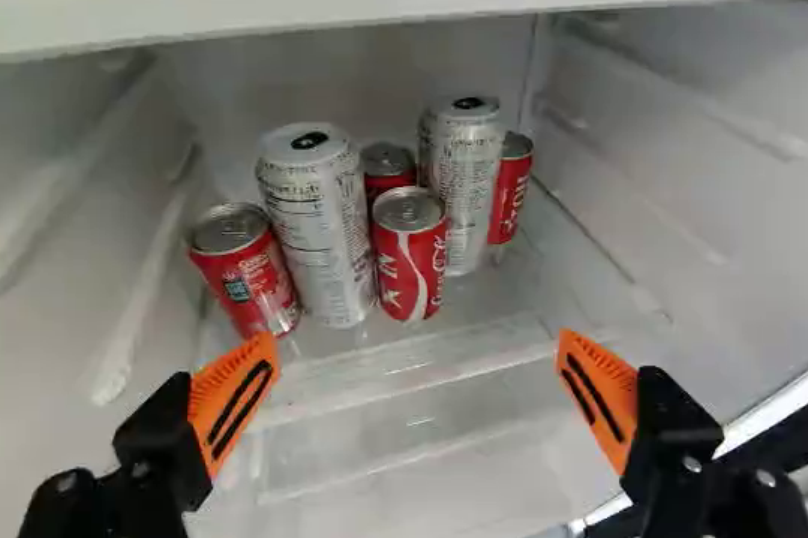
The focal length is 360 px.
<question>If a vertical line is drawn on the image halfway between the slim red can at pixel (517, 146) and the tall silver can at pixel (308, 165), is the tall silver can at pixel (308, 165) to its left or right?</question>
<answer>left</answer>
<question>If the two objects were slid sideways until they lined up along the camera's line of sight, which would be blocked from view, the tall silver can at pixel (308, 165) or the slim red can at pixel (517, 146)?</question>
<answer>the slim red can</answer>
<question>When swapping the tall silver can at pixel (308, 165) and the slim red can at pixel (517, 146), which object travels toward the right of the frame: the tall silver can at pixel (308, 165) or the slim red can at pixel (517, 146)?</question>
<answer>the tall silver can</answer>
